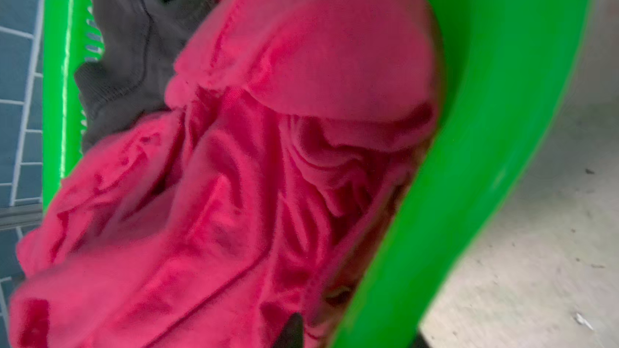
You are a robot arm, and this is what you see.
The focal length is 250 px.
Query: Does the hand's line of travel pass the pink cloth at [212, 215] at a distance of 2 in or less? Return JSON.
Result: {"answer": false}
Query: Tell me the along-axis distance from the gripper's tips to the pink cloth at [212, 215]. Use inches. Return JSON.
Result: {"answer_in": 1.5}
